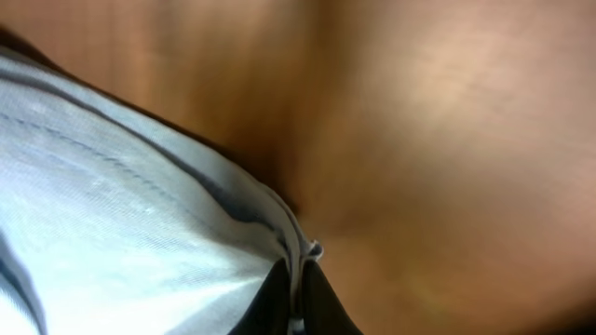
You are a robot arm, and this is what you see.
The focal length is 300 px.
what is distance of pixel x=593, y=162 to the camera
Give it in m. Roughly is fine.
0.08
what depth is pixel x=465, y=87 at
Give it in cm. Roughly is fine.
7
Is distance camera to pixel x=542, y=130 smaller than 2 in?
Nope
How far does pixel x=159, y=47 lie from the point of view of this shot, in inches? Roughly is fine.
3
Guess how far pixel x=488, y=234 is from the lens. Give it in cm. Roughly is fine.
11
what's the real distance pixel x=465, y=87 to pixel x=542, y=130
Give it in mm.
26
